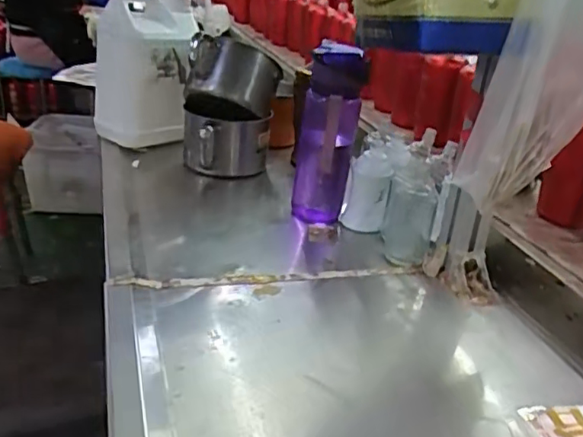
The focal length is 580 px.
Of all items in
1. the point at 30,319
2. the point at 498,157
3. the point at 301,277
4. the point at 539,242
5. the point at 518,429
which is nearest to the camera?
the point at 518,429

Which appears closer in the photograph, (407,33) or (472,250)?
(407,33)

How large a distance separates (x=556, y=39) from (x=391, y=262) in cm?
32.0

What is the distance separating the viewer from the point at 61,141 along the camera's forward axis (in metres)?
2.082

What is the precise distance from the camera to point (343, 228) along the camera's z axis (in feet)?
2.526

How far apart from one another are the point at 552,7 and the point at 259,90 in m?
0.462

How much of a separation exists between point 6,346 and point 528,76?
1362 millimetres

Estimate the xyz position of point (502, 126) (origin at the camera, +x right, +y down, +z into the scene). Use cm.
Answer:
(18.2, -7.9, 48.6)

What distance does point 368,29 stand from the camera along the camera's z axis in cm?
55.5

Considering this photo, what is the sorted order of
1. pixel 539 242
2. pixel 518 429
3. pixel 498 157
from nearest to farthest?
1. pixel 518 429
2. pixel 498 157
3. pixel 539 242

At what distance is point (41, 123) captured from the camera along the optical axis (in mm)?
2012

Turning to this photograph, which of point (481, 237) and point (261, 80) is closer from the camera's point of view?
point (481, 237)

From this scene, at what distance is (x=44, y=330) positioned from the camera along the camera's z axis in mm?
1433

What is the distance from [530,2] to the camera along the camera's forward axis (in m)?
0.467

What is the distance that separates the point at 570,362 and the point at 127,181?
2.236ft

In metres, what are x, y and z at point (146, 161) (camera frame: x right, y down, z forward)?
(-0.238, -0.095, 0.967)

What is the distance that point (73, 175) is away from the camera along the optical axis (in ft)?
6.614

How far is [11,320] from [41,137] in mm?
794

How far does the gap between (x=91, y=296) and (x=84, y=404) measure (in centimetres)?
34.7

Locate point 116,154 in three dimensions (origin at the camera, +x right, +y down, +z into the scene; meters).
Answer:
(-0.276, -0.102, 0.931)

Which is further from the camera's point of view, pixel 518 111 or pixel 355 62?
pixel 355 62

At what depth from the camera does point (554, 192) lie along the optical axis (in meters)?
0.751

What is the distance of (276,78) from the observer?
831mm
